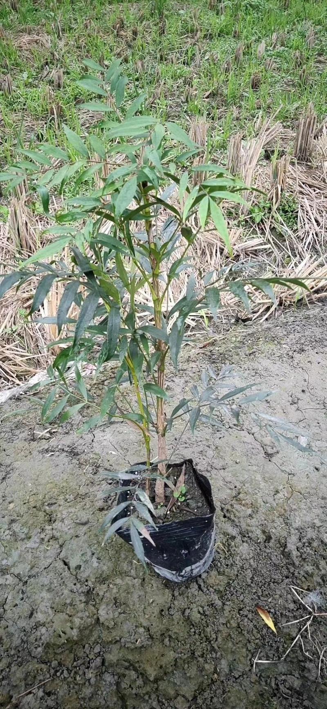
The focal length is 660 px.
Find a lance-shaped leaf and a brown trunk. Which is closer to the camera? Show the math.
Lance-shaped leaf: at (86, 315), depth ≈ 101.7 cm
Brown trunk: at (160, 370), depth ≈ 129.7 cm
Compare the depths: 101.7 < 129.7
Closer to the camera: lance-shaped leaf
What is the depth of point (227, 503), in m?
1.600
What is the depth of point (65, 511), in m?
1.613
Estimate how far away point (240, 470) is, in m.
1.690
